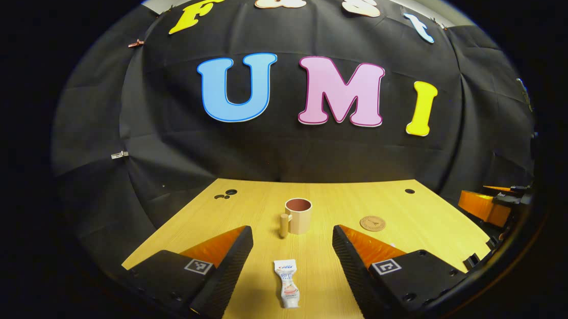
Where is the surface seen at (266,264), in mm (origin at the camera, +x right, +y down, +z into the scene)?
(-46, 287, 317)

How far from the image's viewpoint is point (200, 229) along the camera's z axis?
423 millimetres

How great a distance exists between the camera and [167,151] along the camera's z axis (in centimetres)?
65.0

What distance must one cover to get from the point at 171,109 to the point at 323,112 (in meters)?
0.676

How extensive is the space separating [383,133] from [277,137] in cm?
44.9

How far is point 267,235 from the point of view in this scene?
0.426 metres

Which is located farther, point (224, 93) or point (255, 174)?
point (255, 174)

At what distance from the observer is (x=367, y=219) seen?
464mm

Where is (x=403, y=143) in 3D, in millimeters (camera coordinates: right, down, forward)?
(542, -81, 597)

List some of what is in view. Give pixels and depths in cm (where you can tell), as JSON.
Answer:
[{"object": "beige cup", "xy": [298, 215], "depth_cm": 40.6}, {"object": "round brown coaster", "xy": [373, 223], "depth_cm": 43.4}, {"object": "white toothpaste tube", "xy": [288, 290]}, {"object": "wooden desktop", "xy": [253, 213], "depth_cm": 52.8}]

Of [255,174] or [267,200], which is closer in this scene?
[267,200]

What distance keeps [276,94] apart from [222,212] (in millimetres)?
525

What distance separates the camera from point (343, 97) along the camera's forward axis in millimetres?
549

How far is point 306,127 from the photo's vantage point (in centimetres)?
61.8

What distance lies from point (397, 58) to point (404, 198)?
699 mm

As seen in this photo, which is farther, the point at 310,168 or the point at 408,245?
the point at 310,168

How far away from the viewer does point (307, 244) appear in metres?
0.385

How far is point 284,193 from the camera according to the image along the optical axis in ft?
2.188
